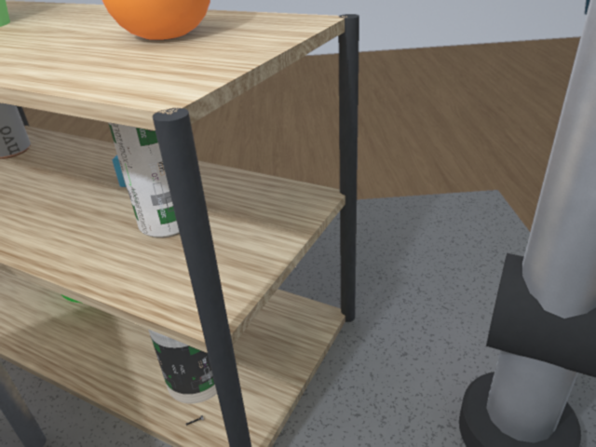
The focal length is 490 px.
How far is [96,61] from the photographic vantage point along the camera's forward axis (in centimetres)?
32.8

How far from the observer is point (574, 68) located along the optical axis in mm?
279

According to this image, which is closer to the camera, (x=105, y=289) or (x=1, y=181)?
(x=105, y=289)

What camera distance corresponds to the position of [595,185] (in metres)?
0.281

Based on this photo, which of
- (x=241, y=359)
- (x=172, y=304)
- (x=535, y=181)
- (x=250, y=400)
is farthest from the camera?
(x=535, y=181)

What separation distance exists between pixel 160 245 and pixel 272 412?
0.651 ft

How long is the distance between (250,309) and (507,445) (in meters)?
0.252

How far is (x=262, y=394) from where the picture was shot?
0.500 m

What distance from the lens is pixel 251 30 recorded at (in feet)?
1.249

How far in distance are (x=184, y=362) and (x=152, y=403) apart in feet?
0.252

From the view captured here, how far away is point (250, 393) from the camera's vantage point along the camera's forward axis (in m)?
0.502

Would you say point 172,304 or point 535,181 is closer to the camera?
point 172,304

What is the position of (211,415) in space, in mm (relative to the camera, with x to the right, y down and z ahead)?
(-85, 190, 482)

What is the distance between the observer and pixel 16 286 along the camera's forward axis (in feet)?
2.187

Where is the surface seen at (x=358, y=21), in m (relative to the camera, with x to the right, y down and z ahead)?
(0.050, -0.166, 0.402)

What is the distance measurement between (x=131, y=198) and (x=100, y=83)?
0.157m

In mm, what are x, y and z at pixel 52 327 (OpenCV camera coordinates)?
(-301, 127, 597)

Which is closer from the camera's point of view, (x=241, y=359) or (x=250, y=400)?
(x=250, y=400)

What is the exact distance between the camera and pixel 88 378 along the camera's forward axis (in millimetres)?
529

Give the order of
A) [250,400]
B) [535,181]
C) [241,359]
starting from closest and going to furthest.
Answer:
[250,400], [241,359], [535,181]

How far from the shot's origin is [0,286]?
66.8cm

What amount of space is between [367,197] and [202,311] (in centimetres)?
233.6

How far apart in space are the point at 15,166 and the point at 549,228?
581 millimetres
